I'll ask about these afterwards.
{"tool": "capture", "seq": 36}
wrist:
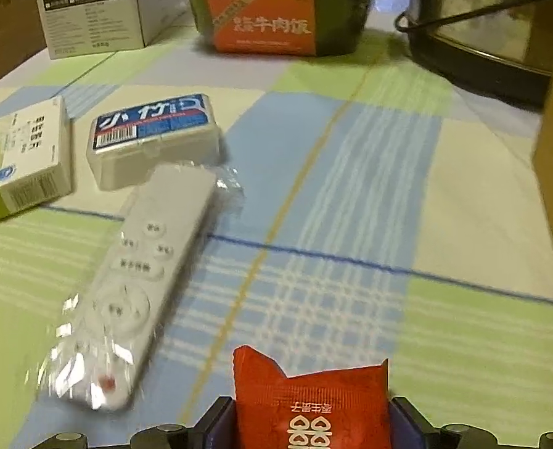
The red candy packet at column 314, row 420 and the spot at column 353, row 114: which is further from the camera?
spot at column 353, row 114
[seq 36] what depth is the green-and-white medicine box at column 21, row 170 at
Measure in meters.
0.273
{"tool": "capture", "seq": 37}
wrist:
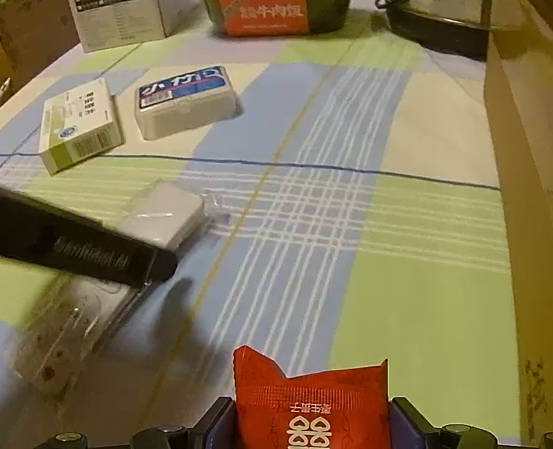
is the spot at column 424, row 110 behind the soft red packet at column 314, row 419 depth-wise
Yes.
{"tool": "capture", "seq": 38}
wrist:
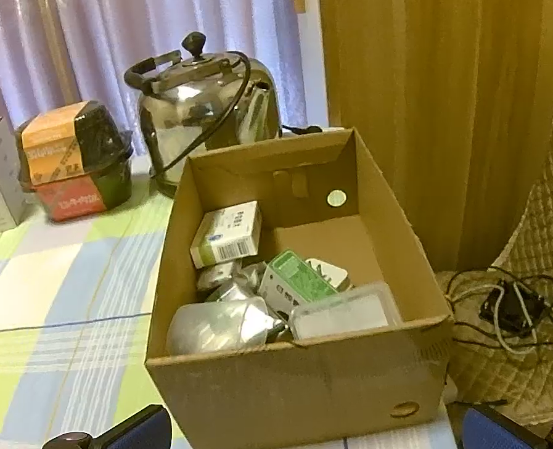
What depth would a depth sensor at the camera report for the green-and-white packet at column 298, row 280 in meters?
0.399
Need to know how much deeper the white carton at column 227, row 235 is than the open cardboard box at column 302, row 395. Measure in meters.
0.191
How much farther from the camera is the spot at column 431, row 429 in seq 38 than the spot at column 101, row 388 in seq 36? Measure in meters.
0.178
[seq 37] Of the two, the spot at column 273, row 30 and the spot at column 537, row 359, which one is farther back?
spot at column 273, row 30
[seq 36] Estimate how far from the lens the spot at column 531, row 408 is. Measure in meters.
0.159
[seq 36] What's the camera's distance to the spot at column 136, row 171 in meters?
0.284
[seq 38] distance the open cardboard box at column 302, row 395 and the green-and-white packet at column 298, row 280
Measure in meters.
0.112
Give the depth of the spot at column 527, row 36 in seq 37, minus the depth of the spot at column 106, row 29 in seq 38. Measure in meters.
-1.325
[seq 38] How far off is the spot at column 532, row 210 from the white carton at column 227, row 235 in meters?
0.686
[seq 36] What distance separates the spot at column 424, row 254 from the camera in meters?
0.229
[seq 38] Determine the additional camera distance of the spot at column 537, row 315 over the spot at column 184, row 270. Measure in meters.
0.336
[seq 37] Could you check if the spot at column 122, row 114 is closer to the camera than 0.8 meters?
Yes.
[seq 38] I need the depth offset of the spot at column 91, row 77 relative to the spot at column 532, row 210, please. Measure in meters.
0.746
